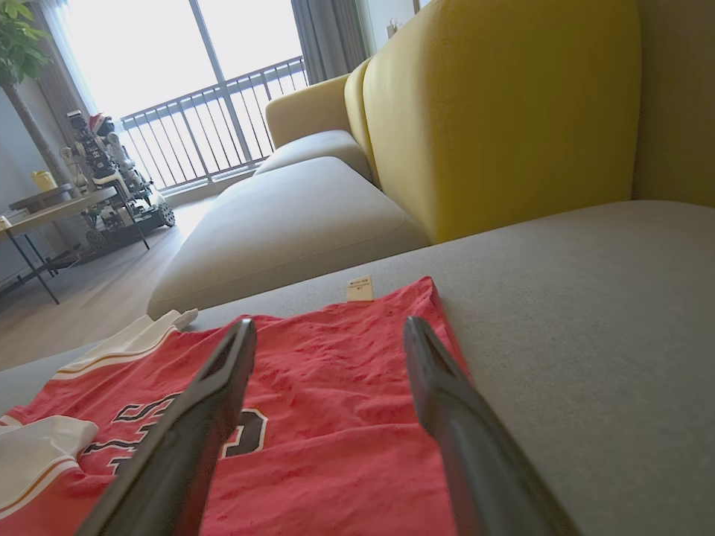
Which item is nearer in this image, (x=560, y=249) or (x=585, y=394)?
(x=585, y=394)

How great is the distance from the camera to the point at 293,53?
302.8 centimetres

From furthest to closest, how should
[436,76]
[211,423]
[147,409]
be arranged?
[436,76]
[147,409]
[211,423]

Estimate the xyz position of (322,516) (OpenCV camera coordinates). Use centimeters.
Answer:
(-1.7, 12.2, 18.0)

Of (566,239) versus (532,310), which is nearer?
(532,310)

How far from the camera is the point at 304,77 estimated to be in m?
3.088

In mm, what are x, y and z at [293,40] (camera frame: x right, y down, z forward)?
(-520, -1876, 2984)

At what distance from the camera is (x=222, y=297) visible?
64.6 cm

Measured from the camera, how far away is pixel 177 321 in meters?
0.413

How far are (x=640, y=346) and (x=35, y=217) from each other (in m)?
2.363

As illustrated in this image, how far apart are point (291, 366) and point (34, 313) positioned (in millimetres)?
2141

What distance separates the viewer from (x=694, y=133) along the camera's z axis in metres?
0.462

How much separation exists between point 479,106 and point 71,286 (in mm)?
2325

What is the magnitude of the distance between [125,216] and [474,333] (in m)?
2.805

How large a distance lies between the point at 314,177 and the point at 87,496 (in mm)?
990

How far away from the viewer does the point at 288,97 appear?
7.989 feet

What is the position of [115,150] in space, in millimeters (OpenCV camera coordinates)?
(-1664, -809, 2382)

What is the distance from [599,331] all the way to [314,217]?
584 millimetres

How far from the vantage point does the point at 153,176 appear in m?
3.330

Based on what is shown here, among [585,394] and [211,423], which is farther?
[585,394]

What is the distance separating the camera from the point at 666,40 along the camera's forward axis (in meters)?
0.461

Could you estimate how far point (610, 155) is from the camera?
546mm

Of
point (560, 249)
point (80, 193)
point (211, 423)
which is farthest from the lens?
point (80, 193)
